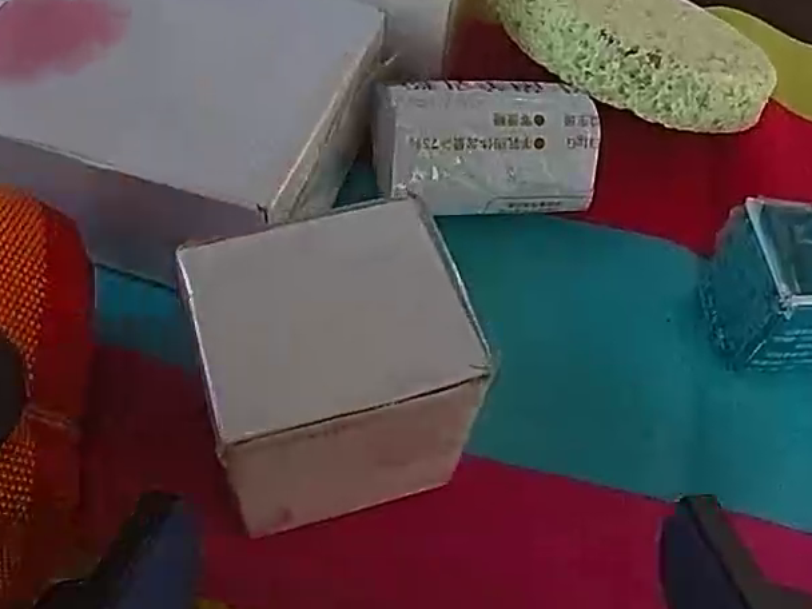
Would cropping away the right half of this picture keep the part of the large grey box at (160, 96) in view?
(A) yes (B) no

(A) yes

If someone blew on the green sponge disc from the side facing away from the middle of the photo, which way would it drift in the image, left or right?
(A) left (B) right

(A) left

The green sponge disc would fall on which page of a book spread, right or left, if the image is printed mirrored?
(A) left (B) right

(A) left

If you slide a card upward over the picture from the bottom, which of the green sponge disc or the small wrapped packet at (486, 150) disappears later?
(A) the green sponge disc (B) the small wrapped packet

(A) the green sponge disc

After turning the picture upside down, would the small wrapped packet at (486, 150) end up nearer the top edge than the green sponge disc?
(A) yes (B) no

(A) yes

